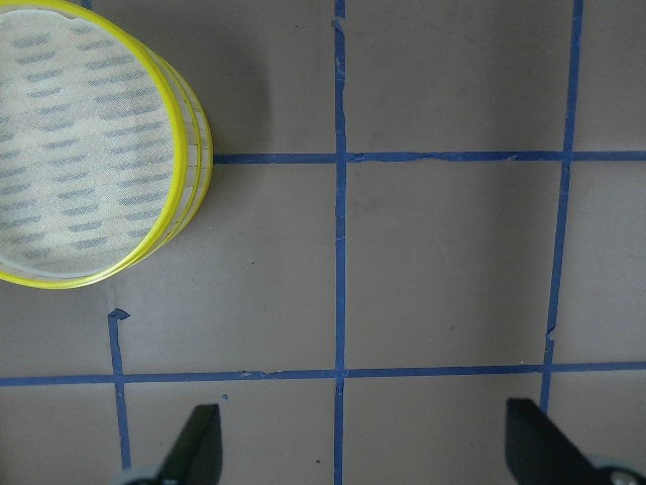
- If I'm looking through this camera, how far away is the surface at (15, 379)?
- About 51.6cm
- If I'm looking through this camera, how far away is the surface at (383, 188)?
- About 49.2cm
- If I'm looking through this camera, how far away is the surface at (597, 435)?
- About 55.6cm
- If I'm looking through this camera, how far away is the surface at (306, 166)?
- About 48.5cm
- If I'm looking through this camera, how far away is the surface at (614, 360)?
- About 53.9cm
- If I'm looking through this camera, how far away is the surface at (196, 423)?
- About 13.1cm
